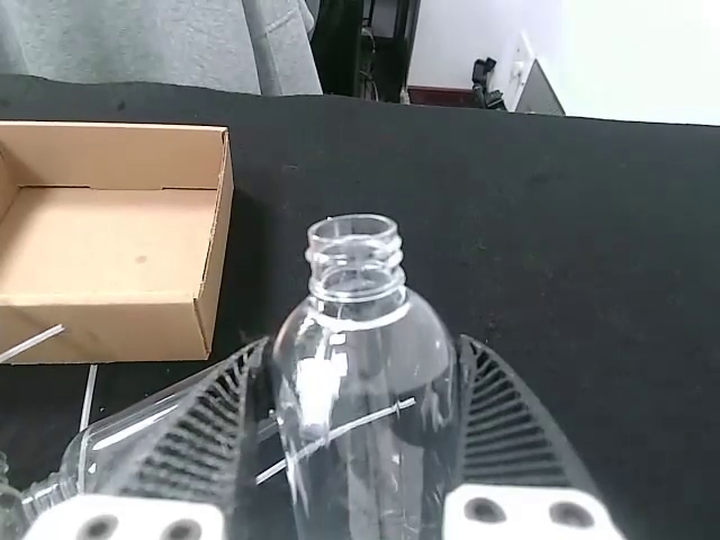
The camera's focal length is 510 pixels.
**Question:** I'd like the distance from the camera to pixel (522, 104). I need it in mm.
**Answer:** 1330 millimeters

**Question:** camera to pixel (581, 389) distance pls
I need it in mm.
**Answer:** 271 millimeters

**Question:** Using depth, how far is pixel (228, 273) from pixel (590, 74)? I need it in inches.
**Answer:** 37.7 inches

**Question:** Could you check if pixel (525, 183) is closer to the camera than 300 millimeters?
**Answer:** No

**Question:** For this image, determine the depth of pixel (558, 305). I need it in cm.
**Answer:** 30.6 centimeters

